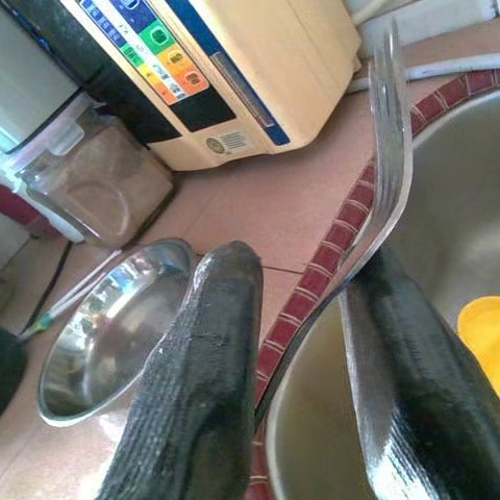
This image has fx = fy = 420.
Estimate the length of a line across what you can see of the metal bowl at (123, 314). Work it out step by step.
True size ≈ 15.4 cm
Edge pixels: (57, 425), (169, 239)
Size in pixels = √((169 − 57)² + (425 − 239)²) = 217 px
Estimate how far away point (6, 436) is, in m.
0.375
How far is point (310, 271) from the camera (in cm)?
27.5
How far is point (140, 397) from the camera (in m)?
0.060
